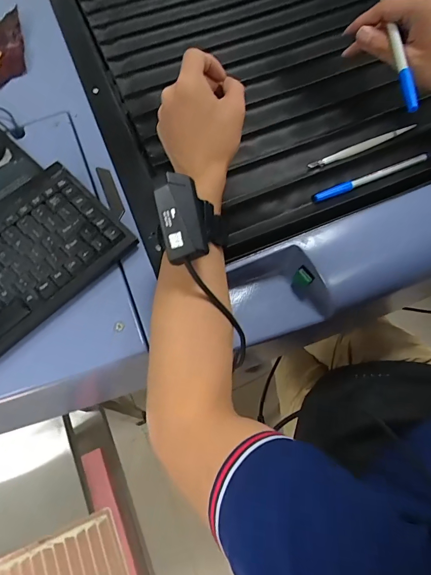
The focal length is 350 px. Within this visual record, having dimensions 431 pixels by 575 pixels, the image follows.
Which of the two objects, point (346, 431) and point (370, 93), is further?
point (370, 93)

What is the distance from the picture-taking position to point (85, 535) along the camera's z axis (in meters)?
0.53

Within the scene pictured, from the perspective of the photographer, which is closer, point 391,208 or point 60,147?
point 391,208

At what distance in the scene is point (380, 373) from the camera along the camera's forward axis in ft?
1.53

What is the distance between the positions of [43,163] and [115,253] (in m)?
0.18

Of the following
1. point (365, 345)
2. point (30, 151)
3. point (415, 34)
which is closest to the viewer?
point (415, 34)

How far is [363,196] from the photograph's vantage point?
0.40 metres

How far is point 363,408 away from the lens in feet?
1.38

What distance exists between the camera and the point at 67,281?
356 millimetres

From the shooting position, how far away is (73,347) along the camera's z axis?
347 mm

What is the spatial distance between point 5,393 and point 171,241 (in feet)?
0.72

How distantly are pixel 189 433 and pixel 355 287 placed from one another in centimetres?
27.7

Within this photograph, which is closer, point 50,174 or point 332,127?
point 50,174

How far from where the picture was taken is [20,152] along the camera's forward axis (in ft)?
1.50

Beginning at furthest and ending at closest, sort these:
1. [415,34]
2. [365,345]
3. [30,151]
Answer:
[365,345]
[30,151]
[415,34]

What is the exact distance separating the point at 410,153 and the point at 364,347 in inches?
10.55

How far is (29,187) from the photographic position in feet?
1.35

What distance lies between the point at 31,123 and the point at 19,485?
0.60 metres

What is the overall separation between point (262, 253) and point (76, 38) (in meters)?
0.48

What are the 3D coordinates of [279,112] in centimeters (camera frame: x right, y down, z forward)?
(8.7, -23.8, 48.1)

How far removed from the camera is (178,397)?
27.3 centimetres

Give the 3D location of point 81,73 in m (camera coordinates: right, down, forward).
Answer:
(-0.195, -0.310, 0.515)

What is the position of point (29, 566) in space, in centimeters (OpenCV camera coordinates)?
(-27.0, 40.6, 51.5)
